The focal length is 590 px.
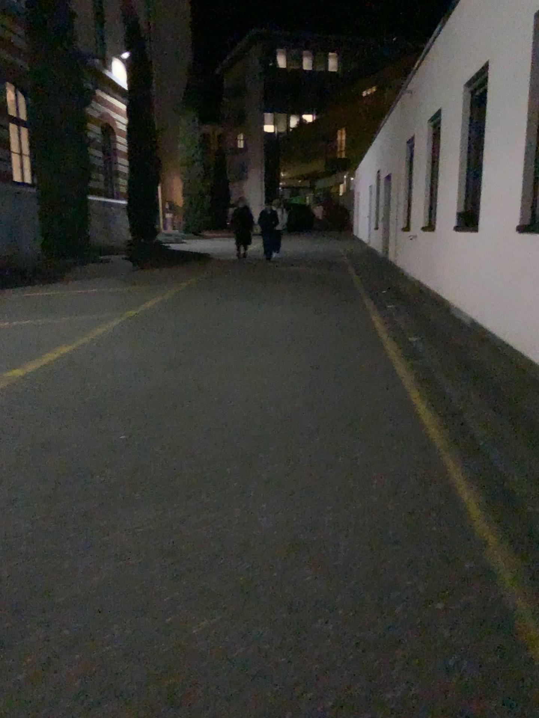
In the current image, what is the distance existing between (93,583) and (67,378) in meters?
2.73

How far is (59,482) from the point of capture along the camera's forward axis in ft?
9.90

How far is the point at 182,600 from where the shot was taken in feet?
7.02

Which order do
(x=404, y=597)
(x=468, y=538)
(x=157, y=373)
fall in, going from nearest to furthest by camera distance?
(x=404, y=597)
(x=468, y=538)
(x=157, y=373)

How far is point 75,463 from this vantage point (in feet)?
10.6

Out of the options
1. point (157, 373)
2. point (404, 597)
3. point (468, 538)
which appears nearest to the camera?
point (404, 597)

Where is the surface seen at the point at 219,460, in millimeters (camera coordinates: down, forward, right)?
(612, 3334, -277)

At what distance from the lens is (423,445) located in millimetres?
3637

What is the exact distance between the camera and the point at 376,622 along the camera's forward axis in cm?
206

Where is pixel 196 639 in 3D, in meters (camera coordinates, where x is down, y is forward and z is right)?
(0.95, 1.95, -0.24)

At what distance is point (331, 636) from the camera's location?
6.50 feet

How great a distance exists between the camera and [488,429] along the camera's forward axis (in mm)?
3873

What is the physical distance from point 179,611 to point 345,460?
156 cm

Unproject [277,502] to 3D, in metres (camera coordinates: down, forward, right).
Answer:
(0.74, 2.89, 0.05)

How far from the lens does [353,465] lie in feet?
11.0

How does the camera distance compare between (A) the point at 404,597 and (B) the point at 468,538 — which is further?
(B) the point at 468,538

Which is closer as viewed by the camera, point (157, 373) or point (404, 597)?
point (404, 597)

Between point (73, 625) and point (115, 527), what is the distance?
0.63 m

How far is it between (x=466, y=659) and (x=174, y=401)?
2794mm

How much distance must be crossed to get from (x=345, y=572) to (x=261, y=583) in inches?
13.5

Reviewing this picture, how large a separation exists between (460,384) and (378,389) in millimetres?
683

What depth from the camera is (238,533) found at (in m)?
2.60
